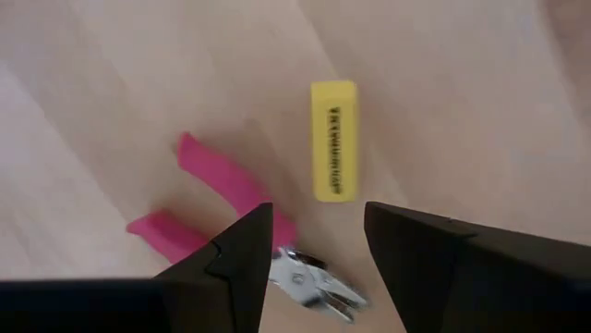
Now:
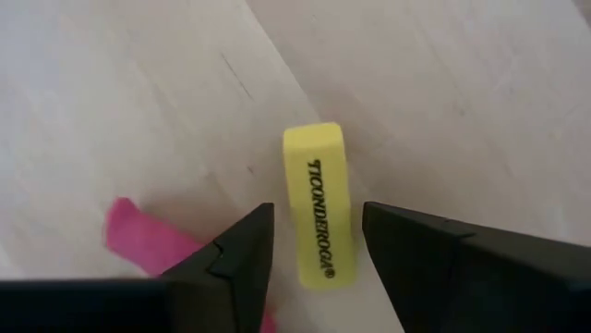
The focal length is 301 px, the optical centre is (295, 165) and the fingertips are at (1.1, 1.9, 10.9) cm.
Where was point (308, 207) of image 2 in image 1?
[326, 142]
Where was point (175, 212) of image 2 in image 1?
[225, 144]
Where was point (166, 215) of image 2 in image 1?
[219, 146]
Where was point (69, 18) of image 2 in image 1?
out of view
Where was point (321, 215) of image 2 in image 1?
[336, 148]
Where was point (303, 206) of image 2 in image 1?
[322, 141]
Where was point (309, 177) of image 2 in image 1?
[330, 120]
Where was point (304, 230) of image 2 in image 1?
[320, 159]
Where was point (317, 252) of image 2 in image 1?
[330, 174]
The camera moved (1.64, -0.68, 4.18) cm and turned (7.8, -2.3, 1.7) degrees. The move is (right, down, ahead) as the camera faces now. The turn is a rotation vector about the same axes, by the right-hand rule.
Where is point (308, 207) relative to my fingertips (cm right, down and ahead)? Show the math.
Match in image 1: (326, 142)
Lens distortion: small
Corrected for the turn = (326, 142) rotated by (-7.8, 2.3, -1.7) degrees = (338, 182)
Disparity in x = 338 - 308 = 30 px
Pixels from centre = 338 - 295 = 43 px
Depth = (focal length · move right - pixels from centre · move ahead) / disparity = (301 · 1.64 - 43 · 4.18) / 30 = (493.64 - 179.74) / 30 = 313.9 / 30 = 10.5 cm
Right of the camera = (x - centre x) · depth / focal length = (308 - 295) · 10.5 / 301 = 0.5 cm
Down from the camera = (y - centre y) · depth / focal length = (207 - 165) · 10.5 / 301 = 1.5 cm
From the fingertips = (right, down, depth) - fingertips = (0.5, 1.5, 10.5) - (1.1, 1.9, 10.9) = (-0.6, -0.4, -0.4) cm
If I closed now, would that point be between the fingertips? yes
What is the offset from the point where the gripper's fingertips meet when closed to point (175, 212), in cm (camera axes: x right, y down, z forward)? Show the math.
Match in image 1: (225, 144)
Lens distortion: small
Corrected for the turn = (225, 144) rotated by (-7.8, 2.3, -1.7) degrees = (238, 187)
Disparity in x = 238 - 175 = 63 px
Pixels from centre = 238 - 295 = -57 px
Depth = (focal length · move right - pixels from centre · move ahead) / disparity = (301 · 1.64 - (-57) · 4.18) / 63 = (493.64 - (-238.26)) / 63 = 731.9 / 63 = 11.6 cm
Right of the camera = (x - centre x) · depth / focal length = (175 - 295) · 11.6 / 301 = -4.6 cm
Down from the camera = (y - centre y) · depth / focal length = (212 - 165) · 11.6 / 301 = 1.8 cm
From the fingertips = (right, down, depth) - fingertips = (-4.6, 1.8, 11.6) - (1.1, 1.9, 10.9) = (-5.7, -0.1, 0.7) cm
If I closed now, would that point be between the fingertips? no
